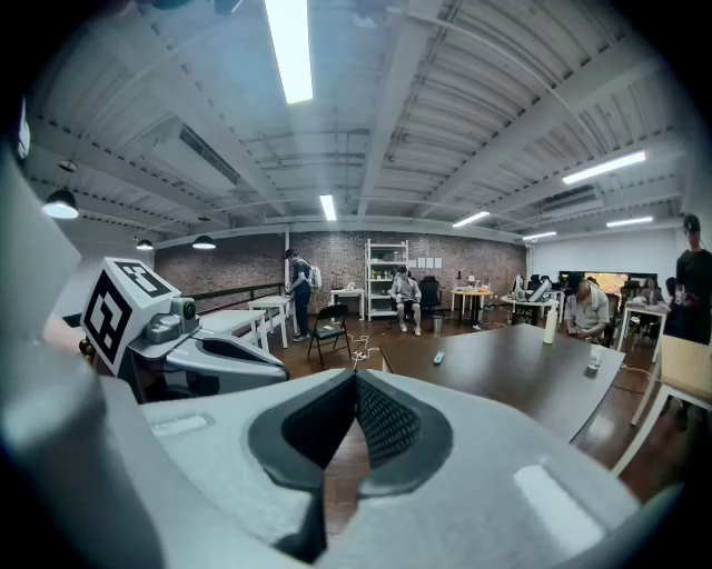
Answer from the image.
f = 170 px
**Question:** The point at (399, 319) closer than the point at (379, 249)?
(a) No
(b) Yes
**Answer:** b

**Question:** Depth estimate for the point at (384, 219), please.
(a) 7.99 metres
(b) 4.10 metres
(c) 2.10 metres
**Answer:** b

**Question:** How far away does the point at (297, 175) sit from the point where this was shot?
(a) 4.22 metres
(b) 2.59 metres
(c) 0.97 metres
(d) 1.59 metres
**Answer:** b

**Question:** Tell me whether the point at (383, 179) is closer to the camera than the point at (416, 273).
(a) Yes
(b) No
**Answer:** a

